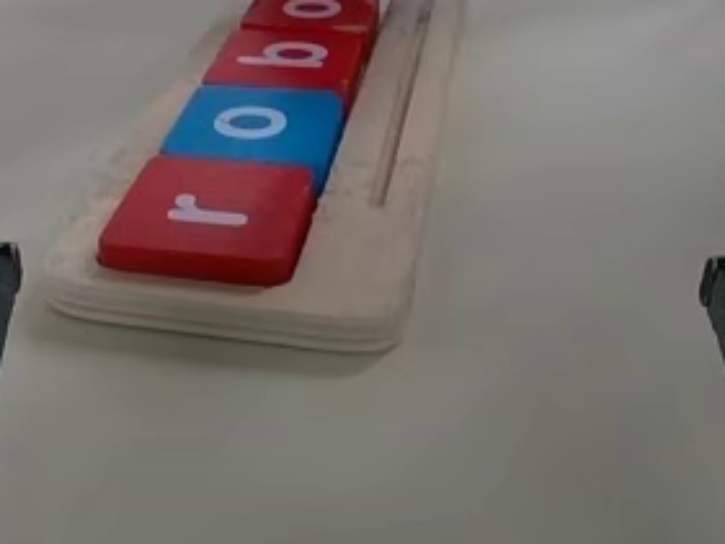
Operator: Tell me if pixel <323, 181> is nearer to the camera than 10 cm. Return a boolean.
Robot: False
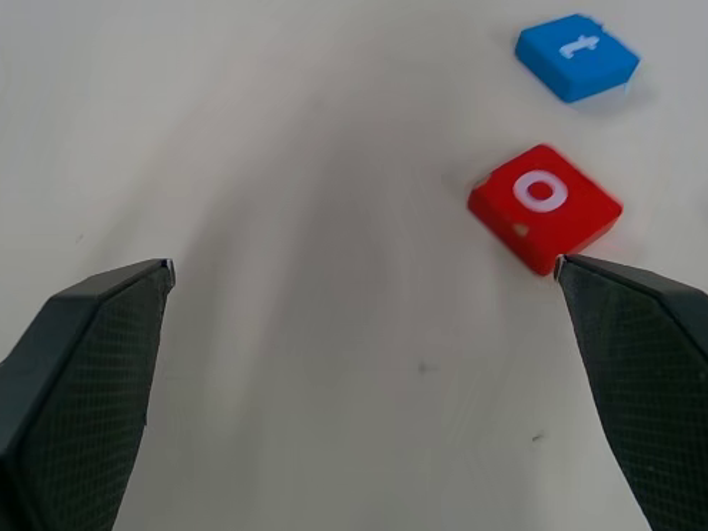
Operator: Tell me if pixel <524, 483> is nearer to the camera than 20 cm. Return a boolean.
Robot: True
